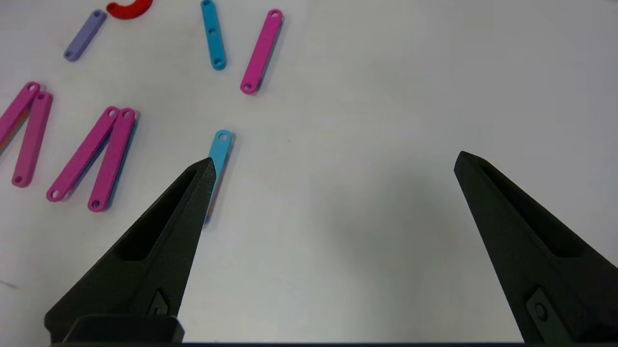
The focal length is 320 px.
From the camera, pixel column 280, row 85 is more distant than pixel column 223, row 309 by 0.077 meters.
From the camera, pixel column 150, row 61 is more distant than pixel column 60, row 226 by 0.062 meters.
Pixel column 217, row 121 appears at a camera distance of 0.378 meters.
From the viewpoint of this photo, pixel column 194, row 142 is 0.371 meters away.
